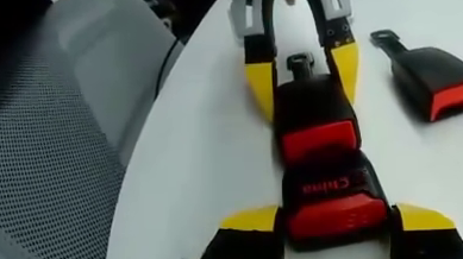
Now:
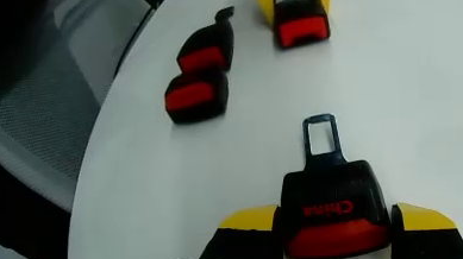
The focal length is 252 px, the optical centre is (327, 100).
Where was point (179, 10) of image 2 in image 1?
[217, 48]
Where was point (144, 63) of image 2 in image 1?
[183, 119]
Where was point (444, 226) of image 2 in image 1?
on the gripper
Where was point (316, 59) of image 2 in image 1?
out of view
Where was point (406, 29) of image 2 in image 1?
out of view
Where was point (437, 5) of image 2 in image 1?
out of view
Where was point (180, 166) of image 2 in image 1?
out of view
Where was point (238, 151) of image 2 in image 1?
out of view
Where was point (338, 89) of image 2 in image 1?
out of view
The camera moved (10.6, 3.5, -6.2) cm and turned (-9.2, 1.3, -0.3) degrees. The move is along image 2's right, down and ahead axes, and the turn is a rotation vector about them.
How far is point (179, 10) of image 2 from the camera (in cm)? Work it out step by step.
In image 1: (217, 48)
Lens distortion: too large to triangulate
Depth by eye ≈ 40.0 cm
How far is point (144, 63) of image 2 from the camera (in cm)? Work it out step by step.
In image 1: (183, 119)
Lens distortion: too large to triangulate
Depth by eye ≈ 28.5 cm
